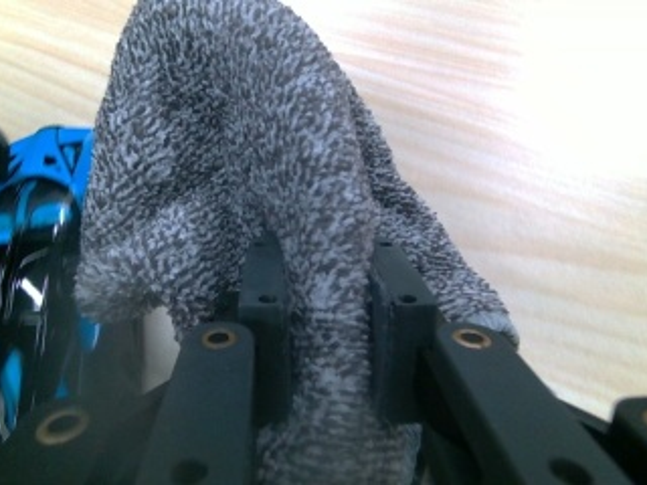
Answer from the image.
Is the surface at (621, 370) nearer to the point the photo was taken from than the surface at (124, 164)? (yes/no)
no
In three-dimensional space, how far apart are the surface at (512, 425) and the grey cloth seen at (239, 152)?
2.4 in
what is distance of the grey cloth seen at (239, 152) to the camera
3.3 in
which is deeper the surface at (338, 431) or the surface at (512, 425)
the surface at (338, 431)
